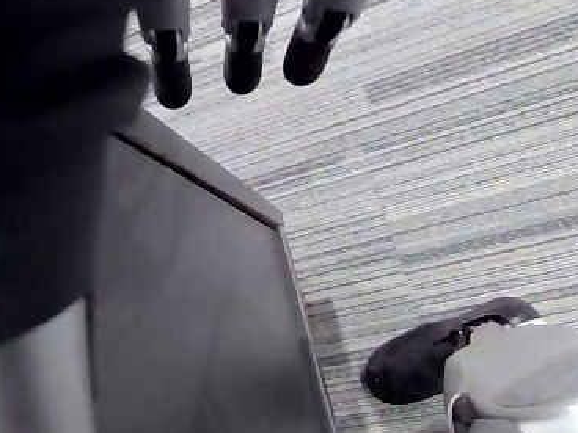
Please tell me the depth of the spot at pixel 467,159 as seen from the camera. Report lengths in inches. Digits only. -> 25
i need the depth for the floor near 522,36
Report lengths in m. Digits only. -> 0.65
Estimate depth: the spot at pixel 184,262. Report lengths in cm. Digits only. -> 18
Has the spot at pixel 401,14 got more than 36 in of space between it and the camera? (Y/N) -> N
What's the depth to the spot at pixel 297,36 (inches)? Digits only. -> 7
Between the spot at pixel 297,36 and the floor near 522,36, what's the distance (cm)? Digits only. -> 58
